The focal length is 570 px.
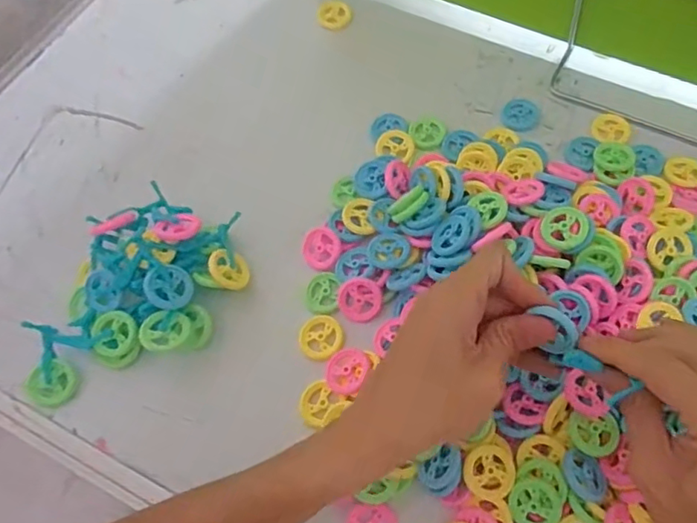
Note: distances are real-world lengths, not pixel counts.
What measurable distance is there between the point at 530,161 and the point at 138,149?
1.038 ft

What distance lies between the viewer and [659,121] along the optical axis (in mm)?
422

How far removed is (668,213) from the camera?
36.6 cm

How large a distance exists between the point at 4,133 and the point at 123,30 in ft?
0.445

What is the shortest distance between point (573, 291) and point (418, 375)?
0.144m

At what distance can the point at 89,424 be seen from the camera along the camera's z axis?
1.313 feet

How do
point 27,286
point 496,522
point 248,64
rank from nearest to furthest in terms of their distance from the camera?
point 496,522
point 27,286
point 248,64

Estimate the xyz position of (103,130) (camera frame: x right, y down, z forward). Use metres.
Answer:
(-0.199, -0.109, 0.517)

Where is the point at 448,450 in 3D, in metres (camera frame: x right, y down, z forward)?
(0.059, 0.109, 0.325)

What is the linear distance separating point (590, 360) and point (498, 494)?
0.336 ft

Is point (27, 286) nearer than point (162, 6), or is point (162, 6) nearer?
point (27, 286)

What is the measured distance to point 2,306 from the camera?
0.469 metres

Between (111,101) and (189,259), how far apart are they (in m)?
0.208

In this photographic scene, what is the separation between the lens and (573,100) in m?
0.441

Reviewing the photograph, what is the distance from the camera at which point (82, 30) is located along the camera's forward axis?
22.40 inches

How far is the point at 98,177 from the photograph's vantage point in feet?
1.617

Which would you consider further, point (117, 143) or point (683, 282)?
point (117, 143)

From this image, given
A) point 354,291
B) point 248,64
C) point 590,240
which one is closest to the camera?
point 590,240

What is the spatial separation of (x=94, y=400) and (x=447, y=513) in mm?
241

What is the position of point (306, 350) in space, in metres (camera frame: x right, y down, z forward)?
(-0.025, 0.060, 0.390)

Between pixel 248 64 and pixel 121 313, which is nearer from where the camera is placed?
pixel 121 313

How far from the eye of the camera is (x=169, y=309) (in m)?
0.390

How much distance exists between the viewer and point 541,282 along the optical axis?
1.167ft
